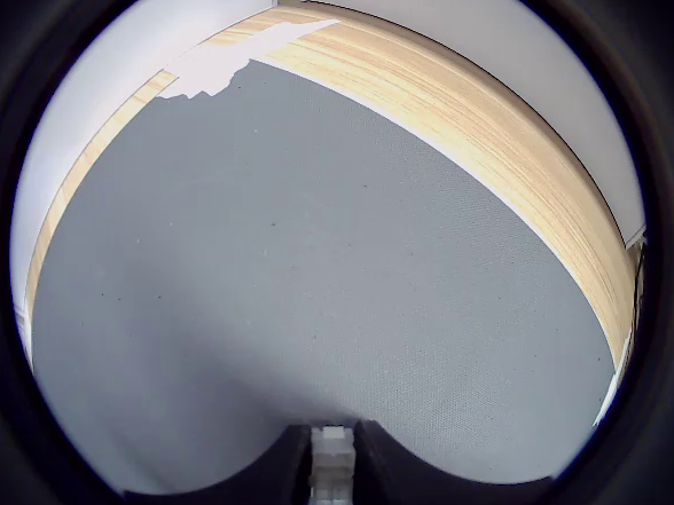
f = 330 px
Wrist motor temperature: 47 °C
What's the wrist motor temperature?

47 °C

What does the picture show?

A wide-angle view down onto a mostly bare grey surface with light wood-coloured edging, and part of the gripper at the bottom.

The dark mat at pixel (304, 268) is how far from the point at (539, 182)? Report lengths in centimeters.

11.4 cm

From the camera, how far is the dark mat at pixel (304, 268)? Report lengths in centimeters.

9.8 cm

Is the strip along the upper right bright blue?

No, it's a light wood colour.

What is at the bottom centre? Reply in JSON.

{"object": "gripper tip"}

